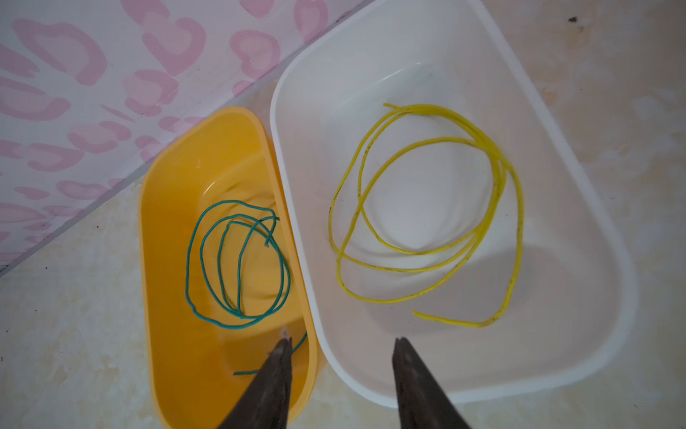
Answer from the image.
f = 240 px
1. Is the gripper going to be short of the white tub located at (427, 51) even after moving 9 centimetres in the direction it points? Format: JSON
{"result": true}
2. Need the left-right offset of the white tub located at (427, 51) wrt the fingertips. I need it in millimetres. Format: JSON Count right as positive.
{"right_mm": 78}
